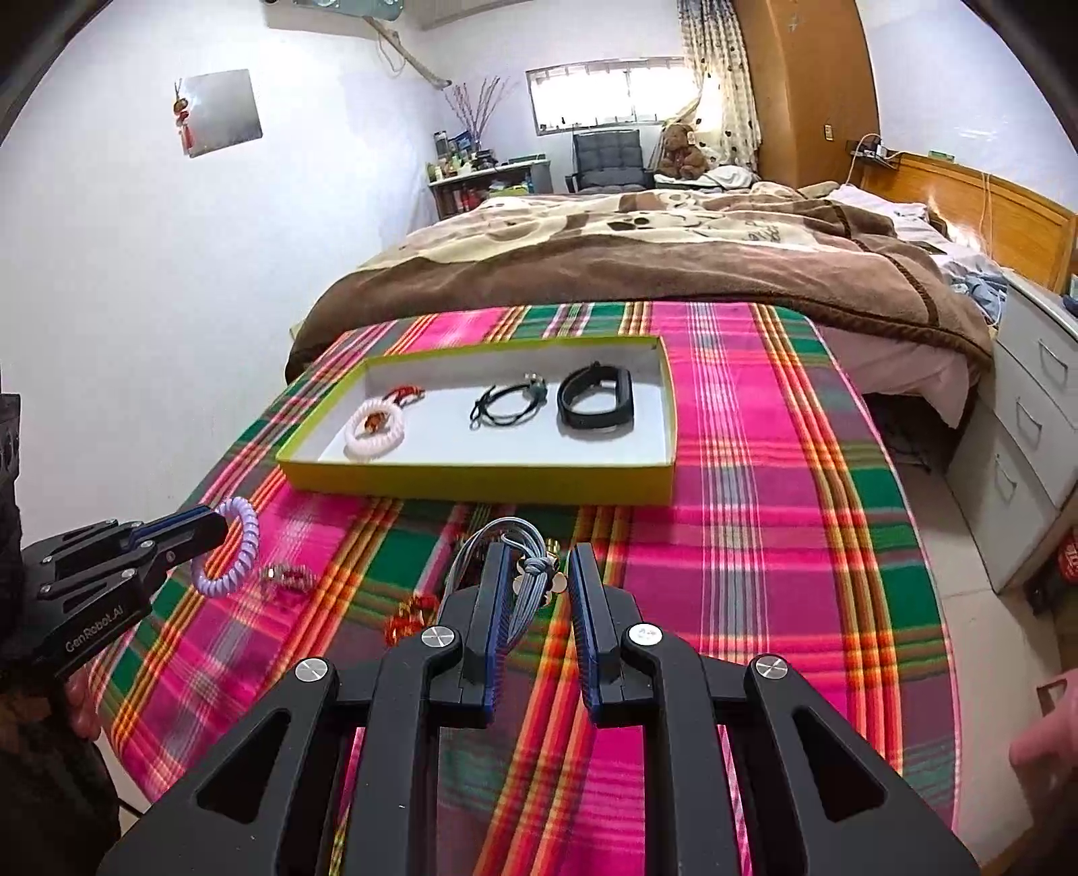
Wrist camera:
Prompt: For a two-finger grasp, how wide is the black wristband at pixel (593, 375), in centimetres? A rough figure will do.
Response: The black wristband at pixel (593, 375) is approximately 5 cm in width.

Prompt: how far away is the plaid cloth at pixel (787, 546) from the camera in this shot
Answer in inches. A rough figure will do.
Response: The depth of the plaid cloth at pixel (787, 546) is 7 in.

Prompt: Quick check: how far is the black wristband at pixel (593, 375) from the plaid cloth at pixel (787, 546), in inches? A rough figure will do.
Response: The distance of the black wristband at pixel (593, 375) from the plaid cloth at pixel (787, 546) is about 8 in.

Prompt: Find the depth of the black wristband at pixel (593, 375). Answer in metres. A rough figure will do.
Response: The black wristband at pixel (593, 375) lies at roughly 0.32 m from the camera.

